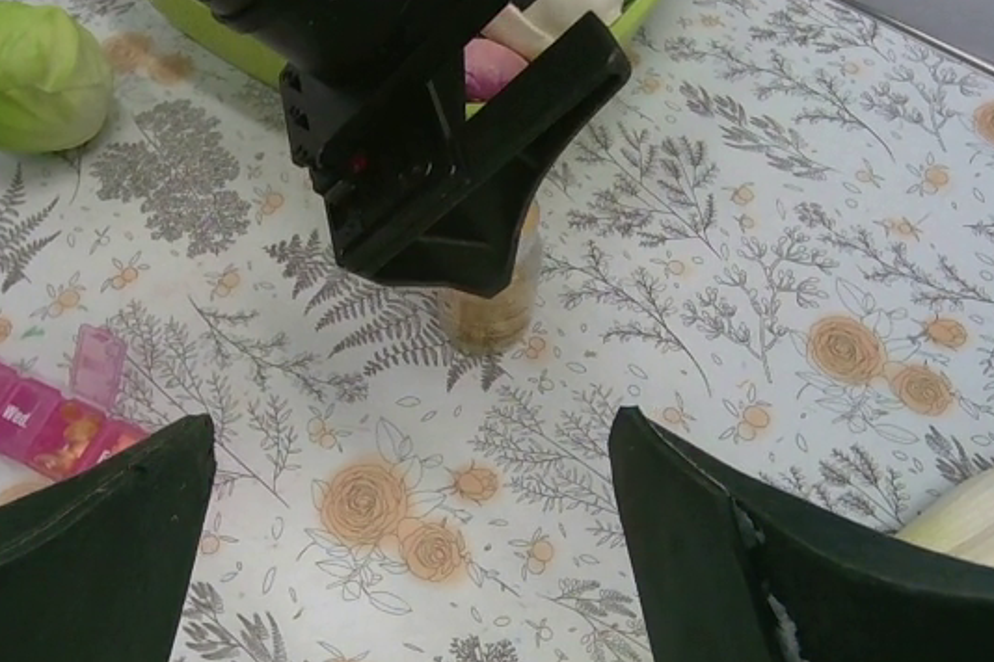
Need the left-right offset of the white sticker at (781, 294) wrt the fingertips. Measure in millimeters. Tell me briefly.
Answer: I don't see any white sticker in this image.
Point to the bottle.
Answer: (488, 324)
how far left or right do the fingers have to go to be in line with the green cabbage at (15, 73)
Measure in millimeters. Tell me briefly.
Answer: Looks like 220 mm left.
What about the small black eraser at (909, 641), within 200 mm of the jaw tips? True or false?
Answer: There isn't a small black eraser in this view.
